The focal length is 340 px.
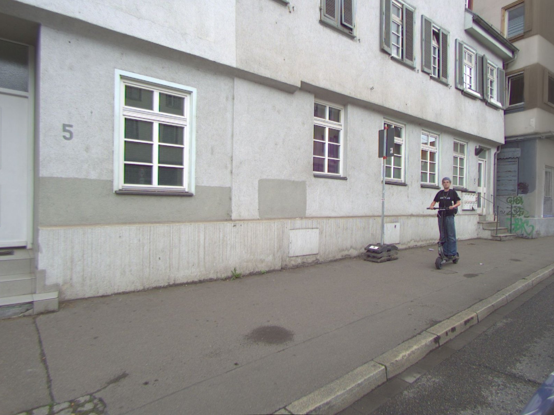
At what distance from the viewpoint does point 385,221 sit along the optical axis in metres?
8.74

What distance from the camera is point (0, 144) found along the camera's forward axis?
4.82m

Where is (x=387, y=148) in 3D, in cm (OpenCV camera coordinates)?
(252, -131, 779)

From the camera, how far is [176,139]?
18.2 ft

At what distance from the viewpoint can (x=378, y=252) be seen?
7.59 metres

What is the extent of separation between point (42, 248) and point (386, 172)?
25.5 ft

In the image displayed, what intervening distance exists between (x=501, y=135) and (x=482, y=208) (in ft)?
9.17

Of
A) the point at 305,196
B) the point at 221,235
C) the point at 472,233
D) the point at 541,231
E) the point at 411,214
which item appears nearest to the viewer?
the point at 221,235

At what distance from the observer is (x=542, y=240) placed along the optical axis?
11776 mm

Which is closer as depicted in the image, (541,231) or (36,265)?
(36,265)

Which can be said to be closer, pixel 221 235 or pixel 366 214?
pixel 221 235

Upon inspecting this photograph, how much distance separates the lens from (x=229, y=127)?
6.04m

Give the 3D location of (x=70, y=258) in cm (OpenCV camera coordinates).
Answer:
(-264, 62, 446)

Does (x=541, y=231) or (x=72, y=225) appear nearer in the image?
(x=72, y=225)

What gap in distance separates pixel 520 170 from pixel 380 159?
8529 mm

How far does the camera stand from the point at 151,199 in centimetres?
526

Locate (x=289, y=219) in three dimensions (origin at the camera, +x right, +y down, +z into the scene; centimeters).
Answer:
(24, 23, 671)

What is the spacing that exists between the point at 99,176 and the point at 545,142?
1538 centimetres

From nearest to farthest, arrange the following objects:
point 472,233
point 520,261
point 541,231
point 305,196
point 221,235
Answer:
point 221,235, point 305,196, point 520,261, point 472,233, point 541,231

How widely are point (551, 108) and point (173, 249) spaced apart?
15437 mm

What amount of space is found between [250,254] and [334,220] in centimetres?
232

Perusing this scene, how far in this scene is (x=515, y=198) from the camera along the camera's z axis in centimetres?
1361

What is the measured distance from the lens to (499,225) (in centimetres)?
1274
